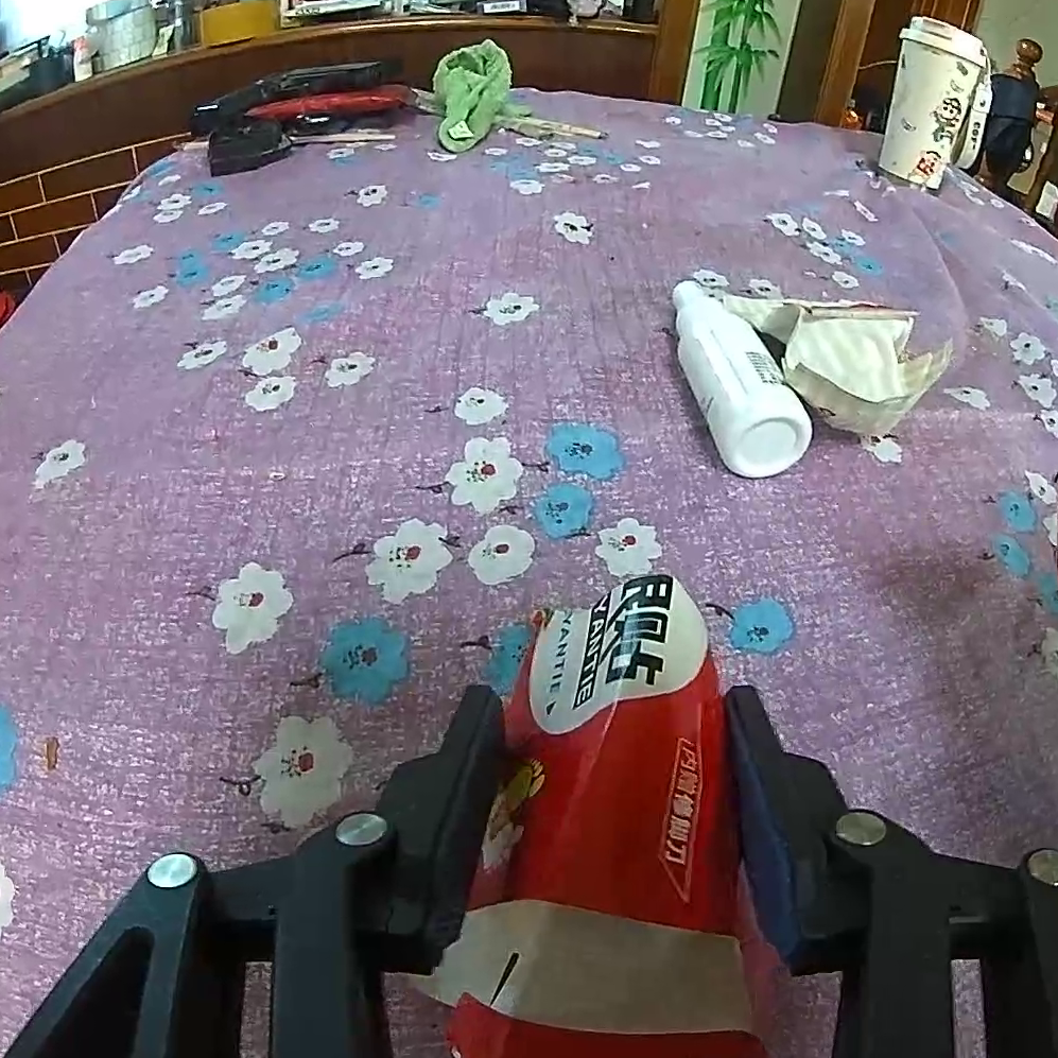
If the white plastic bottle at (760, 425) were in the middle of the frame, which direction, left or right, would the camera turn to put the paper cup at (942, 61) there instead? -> right
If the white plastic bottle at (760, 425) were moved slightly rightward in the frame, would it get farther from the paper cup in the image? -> no
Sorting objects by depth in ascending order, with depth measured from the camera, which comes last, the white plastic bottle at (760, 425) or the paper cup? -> the paper cup
